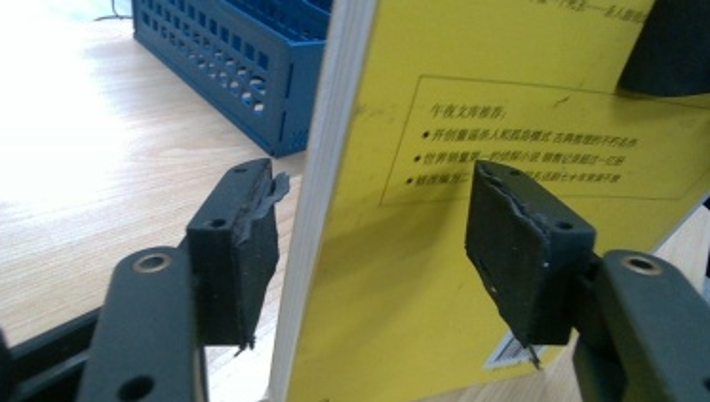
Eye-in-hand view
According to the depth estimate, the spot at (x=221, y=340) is 0.083 m from the camera.
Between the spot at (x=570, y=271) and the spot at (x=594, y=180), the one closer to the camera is the spot at (x=570, y=271).
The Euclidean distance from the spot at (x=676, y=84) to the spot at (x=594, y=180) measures 0.039 m.
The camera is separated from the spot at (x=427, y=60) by 0.088 m.
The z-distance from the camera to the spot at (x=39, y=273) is 0.196 m.
